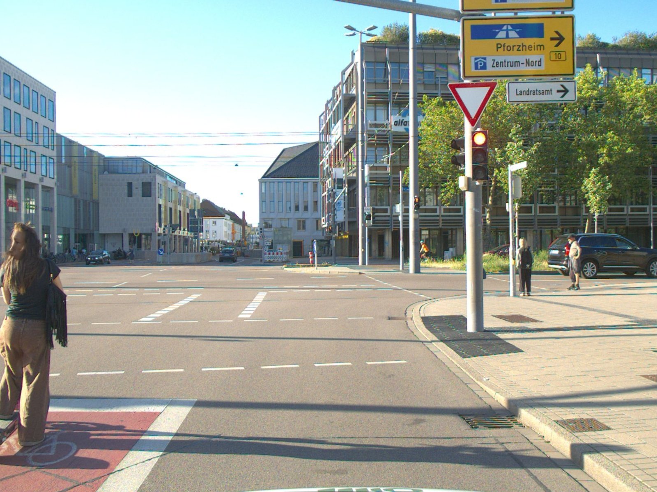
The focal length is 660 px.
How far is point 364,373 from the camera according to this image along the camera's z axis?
773 cm

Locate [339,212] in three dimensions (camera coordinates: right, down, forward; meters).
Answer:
(1.15, -3.19, 66.97)

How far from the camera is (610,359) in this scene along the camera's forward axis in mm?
8185

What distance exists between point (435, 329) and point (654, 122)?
58639 millimetres

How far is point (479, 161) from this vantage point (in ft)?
190

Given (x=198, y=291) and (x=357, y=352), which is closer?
(x=357, y=352)

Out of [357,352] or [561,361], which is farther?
[357,352]

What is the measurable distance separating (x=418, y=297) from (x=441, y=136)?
43.8 metres

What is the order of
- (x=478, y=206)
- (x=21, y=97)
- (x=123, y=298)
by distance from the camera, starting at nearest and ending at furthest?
(x=123, y=298) < (x=478, y=206) < (x=21, y=97)

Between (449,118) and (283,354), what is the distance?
49.4 metres

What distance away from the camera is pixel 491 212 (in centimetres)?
6816

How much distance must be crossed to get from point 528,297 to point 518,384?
11130 mm

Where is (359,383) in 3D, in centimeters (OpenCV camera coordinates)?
(33, 143, 727)

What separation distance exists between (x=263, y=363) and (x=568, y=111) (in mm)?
56415

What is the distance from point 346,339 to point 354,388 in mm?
3189

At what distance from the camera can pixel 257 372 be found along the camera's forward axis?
783 centimetres

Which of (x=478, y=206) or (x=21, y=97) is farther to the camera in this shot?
(x=21, y=97)

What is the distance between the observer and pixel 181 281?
25.0 m

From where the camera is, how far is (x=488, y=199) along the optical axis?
220ft

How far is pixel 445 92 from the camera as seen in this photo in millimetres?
11263

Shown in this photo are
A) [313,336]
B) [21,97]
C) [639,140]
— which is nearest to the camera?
[313,336]

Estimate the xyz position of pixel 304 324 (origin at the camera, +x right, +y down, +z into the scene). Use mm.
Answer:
(-438, 1395, 12315)

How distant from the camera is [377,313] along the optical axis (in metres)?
14.1
